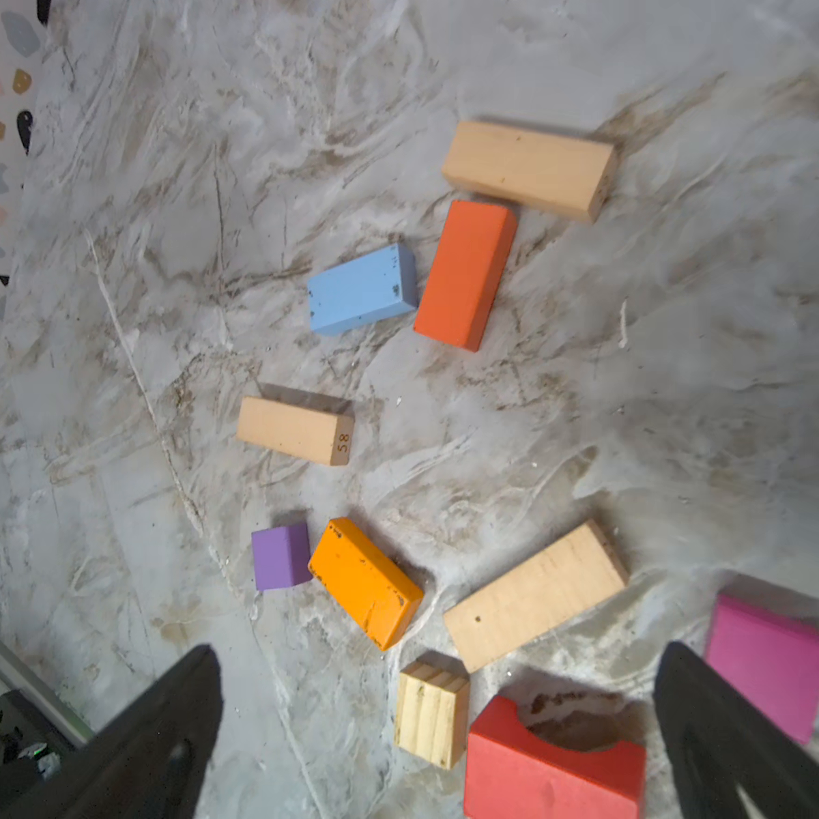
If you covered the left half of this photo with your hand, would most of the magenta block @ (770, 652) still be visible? Yes.
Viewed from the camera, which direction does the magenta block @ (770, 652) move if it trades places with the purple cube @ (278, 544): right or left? Left.
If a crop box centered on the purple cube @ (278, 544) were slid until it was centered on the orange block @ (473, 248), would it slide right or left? Right.
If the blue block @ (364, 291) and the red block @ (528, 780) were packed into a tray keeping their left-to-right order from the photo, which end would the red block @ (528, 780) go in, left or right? Right.
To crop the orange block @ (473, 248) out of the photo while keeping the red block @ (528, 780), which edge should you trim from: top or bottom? Top.
